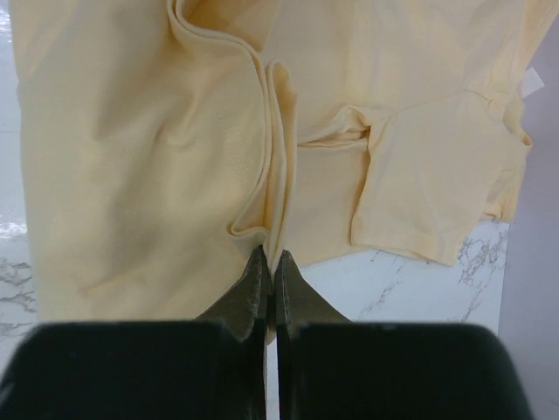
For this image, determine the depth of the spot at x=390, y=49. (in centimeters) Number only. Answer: 30.2
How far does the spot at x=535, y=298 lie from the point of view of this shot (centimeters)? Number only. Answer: 44.3
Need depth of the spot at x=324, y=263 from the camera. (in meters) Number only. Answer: 0.301
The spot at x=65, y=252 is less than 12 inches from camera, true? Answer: yes
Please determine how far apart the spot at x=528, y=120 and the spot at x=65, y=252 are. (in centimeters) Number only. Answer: 51.1
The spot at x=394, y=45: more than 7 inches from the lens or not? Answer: yes
